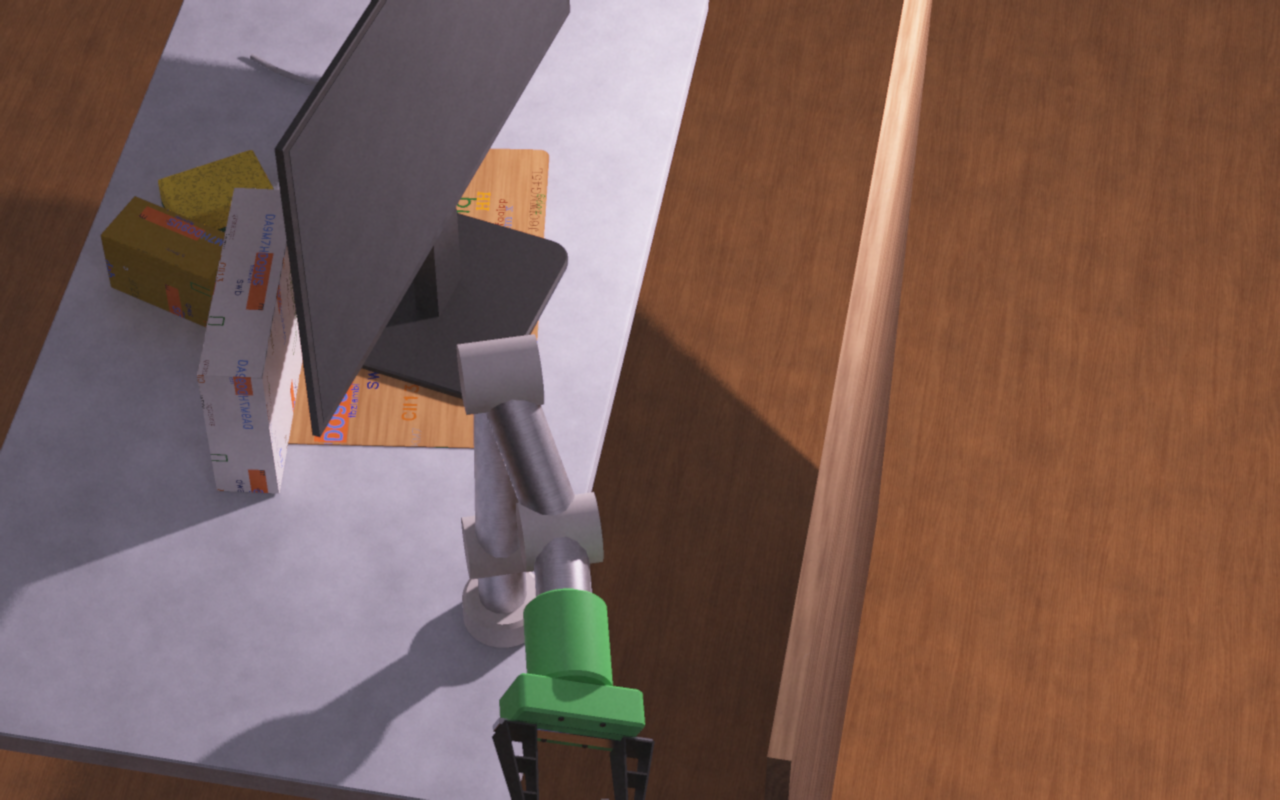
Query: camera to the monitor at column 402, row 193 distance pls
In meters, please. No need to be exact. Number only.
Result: 2.7
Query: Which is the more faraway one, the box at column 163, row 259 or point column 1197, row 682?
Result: point column 1197, row 682
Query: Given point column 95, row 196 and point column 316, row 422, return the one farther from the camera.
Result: point column 95, row 196
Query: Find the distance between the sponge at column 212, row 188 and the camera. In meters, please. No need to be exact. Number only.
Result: 3.0
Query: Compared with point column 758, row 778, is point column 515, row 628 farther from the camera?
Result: No.
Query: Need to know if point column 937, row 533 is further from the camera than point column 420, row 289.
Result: Yes.
